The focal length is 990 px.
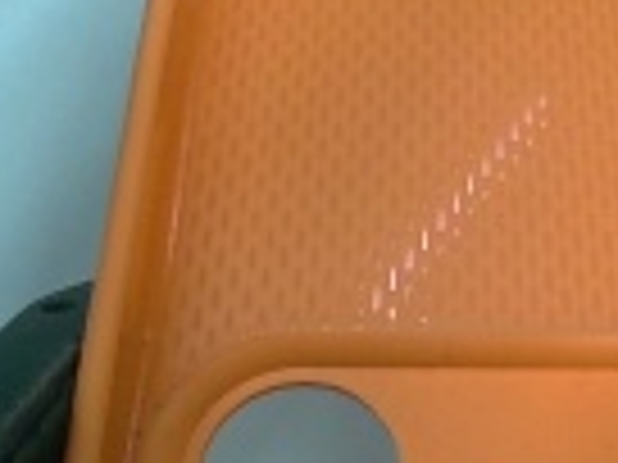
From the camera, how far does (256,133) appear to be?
0.094m

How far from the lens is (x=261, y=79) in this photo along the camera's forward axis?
0.316ft

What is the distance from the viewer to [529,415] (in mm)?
78

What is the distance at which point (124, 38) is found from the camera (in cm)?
19.6

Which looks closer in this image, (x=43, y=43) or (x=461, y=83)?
(x=461, y=83)

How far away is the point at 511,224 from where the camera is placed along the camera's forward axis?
89 millimetres

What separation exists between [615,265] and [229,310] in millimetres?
34

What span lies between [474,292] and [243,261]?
0.066 ft

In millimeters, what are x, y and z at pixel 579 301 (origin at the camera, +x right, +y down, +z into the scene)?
(24, 6, 84)

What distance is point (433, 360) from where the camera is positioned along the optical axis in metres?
0.081

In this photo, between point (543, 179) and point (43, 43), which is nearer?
point (543, 179)

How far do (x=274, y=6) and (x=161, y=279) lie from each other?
3.1cm

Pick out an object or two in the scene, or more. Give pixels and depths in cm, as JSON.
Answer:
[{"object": "orange phone case", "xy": [533, 65], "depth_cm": 9.8}]

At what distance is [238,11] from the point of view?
0.331 ft

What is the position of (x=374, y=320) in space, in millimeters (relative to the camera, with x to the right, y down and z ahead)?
(6, 8, 83)

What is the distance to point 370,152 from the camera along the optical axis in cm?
9.2
